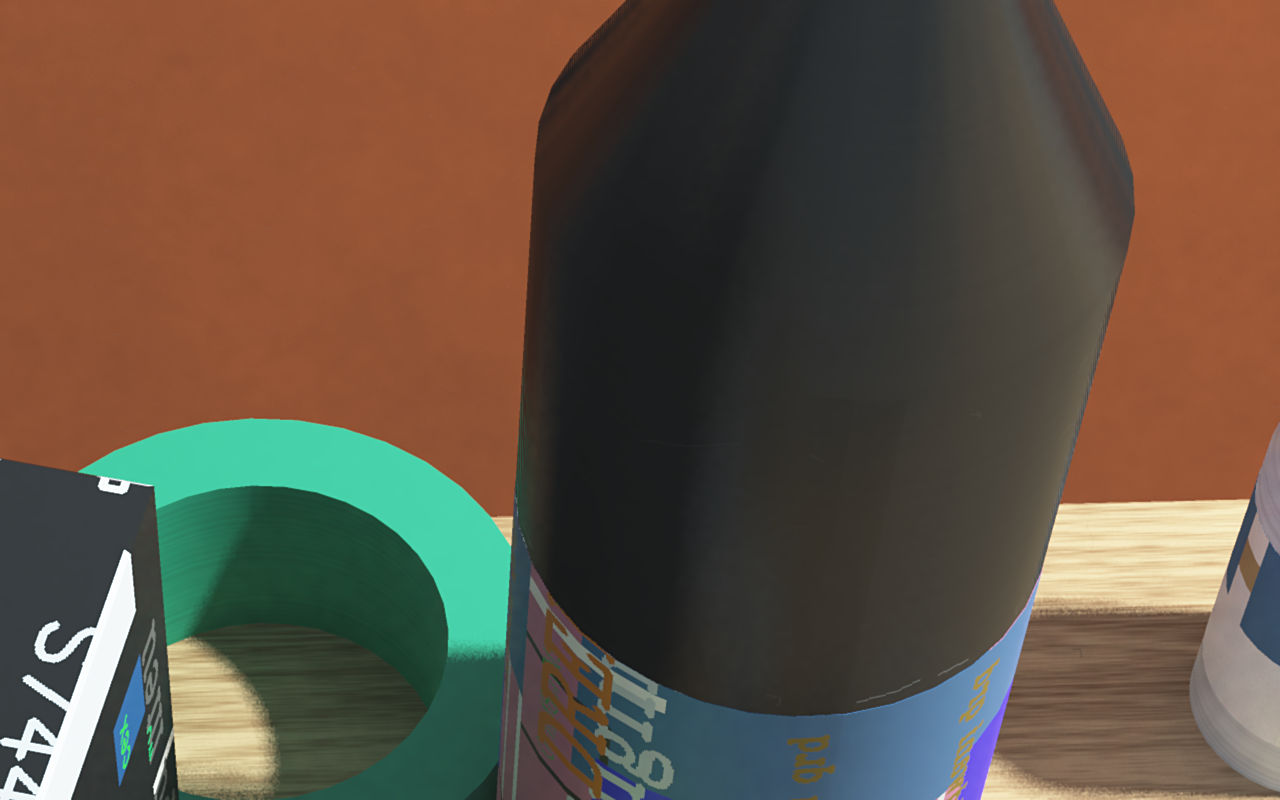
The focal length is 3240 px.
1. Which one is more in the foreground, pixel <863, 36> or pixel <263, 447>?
pixel <863, 36>
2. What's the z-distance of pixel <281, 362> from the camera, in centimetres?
111.1
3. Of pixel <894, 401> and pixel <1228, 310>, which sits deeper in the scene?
pixel <1228, 310>
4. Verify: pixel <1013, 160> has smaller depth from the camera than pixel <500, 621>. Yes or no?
Yes
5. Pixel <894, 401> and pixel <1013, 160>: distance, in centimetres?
3.7
